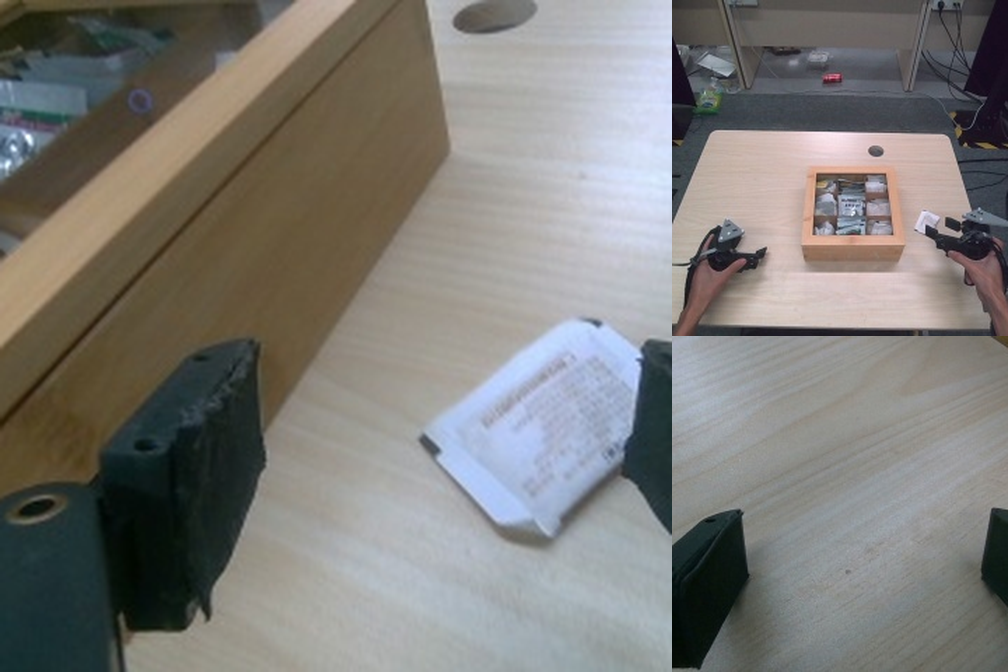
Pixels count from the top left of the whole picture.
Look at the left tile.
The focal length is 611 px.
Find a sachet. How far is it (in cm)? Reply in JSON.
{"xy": [542, 421], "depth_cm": 17.5}
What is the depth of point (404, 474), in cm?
18.1
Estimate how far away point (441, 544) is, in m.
0.165
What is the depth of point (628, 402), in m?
0.177
